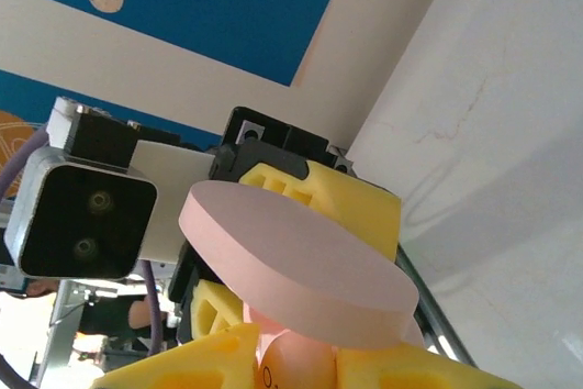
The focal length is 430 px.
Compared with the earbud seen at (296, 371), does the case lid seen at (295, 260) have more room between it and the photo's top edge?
No
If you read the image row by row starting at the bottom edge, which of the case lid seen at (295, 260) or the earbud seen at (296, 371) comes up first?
The earbud
